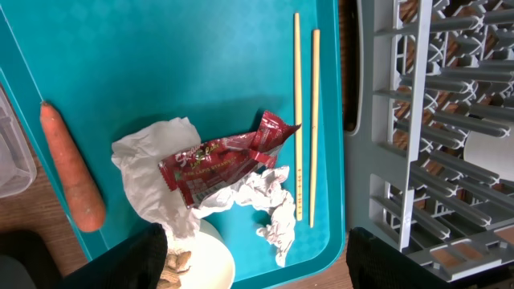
**What's the left-right separation from the fingertips to the teal tray near (x=134, y=63) in centimetres?**
left: 11.4

**Say how far the tool tip is from the carrot near (x=84, y=201). Report lengths in centimetres.**
22.4

**How far off are the gripper fingertips from the shiny red snack wrapper near (x=206, y=168) in centimetres?**
16.6

**How far to go forward till I'm level with the white tissue near (x=169, y=136) in centimetres?**
16.2

